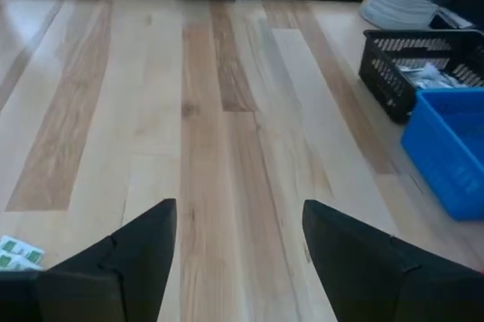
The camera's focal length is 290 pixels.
What distance along the pointing axis separates the jaws from the blue basket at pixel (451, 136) (centimeters)?
=> Roughly 12.7 cm ahead of the tips.
In this wrist-cam shot, is the blue basket on the left or the right side of the fingers?
=> Right, judging by the image.
